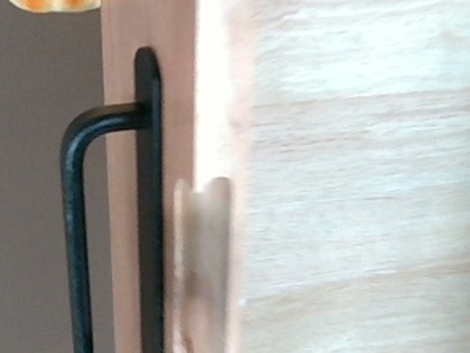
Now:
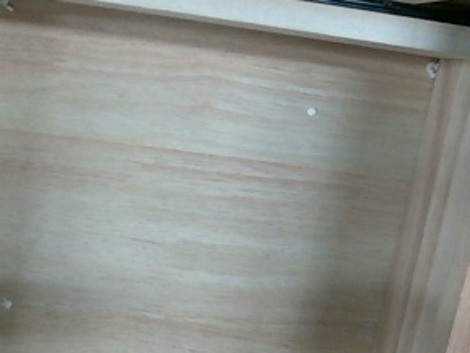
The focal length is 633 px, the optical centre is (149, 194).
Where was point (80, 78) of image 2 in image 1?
[313, 30]
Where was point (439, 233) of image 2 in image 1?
out of view
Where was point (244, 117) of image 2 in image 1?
out of view
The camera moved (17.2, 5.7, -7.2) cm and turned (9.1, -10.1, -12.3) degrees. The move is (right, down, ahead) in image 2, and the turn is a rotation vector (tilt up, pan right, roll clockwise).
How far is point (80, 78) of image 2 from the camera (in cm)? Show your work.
In image 1: (313, 30)
Lens distortion: small
With the camera's turn undone = (313, 30) rotated by (-9.1, 10.1, 12.3) degrees = (455, 178)
Shift in x = 455 - 80 = 375 px
Pixels from centre = 455 - 149 = 306 px
Depth = (focal length * move right - pixels from centre * move ahead) / shift = (633 * 17.2 - 306 * (-7.2)) / 375 = (10887.6 - (-2203.2)) / 375 = 13090.8 / 375 = 34.9 cm
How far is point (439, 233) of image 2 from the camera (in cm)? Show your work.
In image 1: out of view, so can't triangulate
Depth ≈ 30.2 cm
